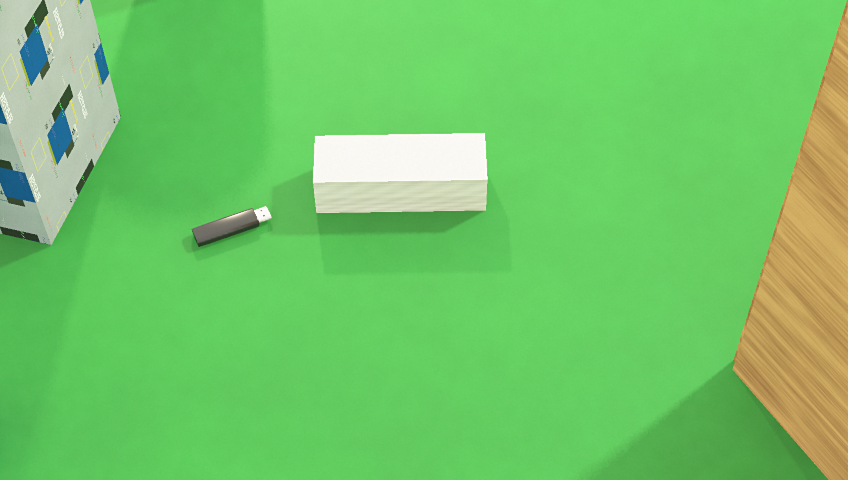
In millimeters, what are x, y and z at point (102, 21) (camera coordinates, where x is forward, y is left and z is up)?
(806, 185, 126)

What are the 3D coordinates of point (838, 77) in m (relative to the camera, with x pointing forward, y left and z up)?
(0.497, -0.147, 0.058)

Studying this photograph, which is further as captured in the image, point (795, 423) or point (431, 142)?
point (431, 142)

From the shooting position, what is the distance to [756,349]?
24.89 inches

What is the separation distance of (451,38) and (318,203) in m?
0.145

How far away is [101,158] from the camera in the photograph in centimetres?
74.3

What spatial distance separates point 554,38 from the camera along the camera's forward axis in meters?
0.795

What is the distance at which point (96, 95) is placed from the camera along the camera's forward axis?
0.722 metres

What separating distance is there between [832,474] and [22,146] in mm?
399

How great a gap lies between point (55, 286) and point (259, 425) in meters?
0.133

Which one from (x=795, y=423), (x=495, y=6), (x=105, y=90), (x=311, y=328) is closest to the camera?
(x=795, y=423)

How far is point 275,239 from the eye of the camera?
2.327 ft

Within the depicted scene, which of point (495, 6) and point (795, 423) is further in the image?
point (495, 6)

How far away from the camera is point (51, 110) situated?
0.675m

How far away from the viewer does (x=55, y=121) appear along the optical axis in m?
0.682

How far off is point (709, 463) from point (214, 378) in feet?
0.762

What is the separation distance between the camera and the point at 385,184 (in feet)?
2.303
